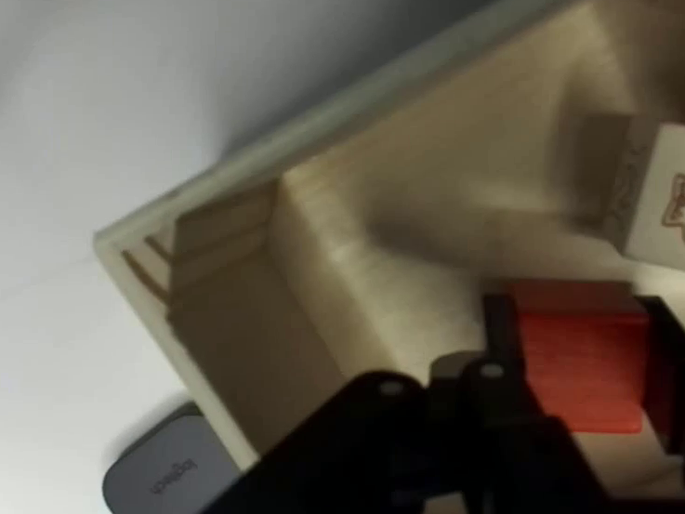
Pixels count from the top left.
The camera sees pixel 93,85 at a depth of 18.7cm.
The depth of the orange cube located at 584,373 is 14.7cm.
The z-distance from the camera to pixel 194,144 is 18.6cm.
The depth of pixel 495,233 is 17.5cm.
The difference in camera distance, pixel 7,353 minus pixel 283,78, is 3.3cm.
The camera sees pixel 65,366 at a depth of 20.8cm.
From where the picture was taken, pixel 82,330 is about 20.5cm away.
